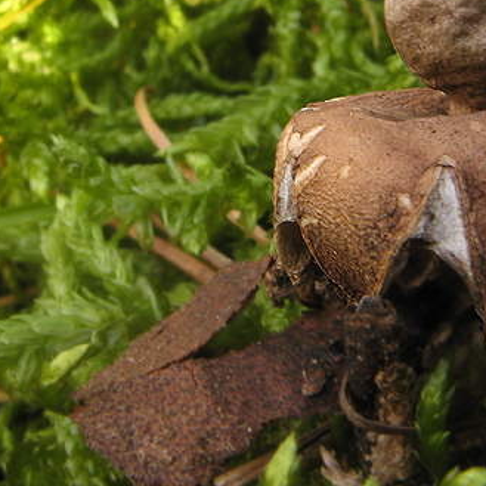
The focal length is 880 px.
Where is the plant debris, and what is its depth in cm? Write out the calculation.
Pixel: (204, 393)
Edges: (89, 443), (337, 331)
Size in the image = sqrt((337 - 89)^2 + (443 - 331)^2) = 272 px
Real size: about 2.1 cm
Depth = focal length * real size / size in the image = 880 * 2.1 / 272 = 6.8 cm
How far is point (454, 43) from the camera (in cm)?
6.2
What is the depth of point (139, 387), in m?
0.070
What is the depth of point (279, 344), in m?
0.073
